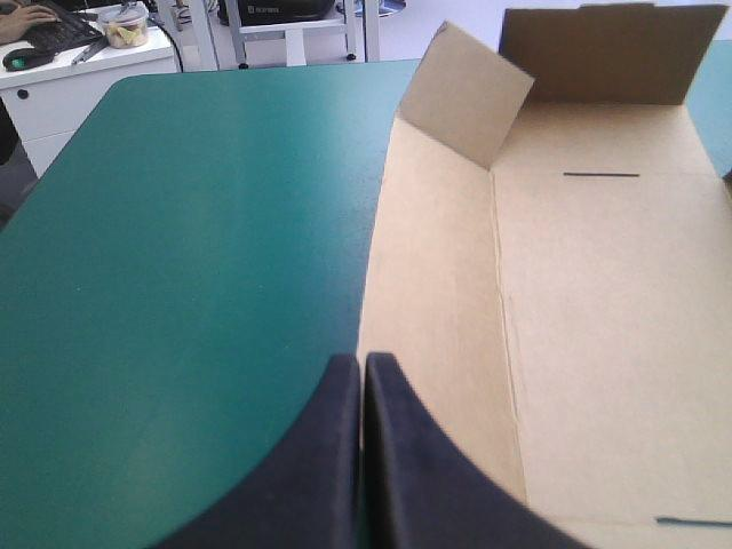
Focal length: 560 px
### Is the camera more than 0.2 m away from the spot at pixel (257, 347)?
yep

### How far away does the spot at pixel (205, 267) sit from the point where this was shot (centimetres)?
43.3 cm

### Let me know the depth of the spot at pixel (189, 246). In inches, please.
17.8 in

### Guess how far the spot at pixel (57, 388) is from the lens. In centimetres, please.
34.9 cm

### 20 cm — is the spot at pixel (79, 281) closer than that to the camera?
nope

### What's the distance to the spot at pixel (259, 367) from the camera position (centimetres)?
35.5 cm

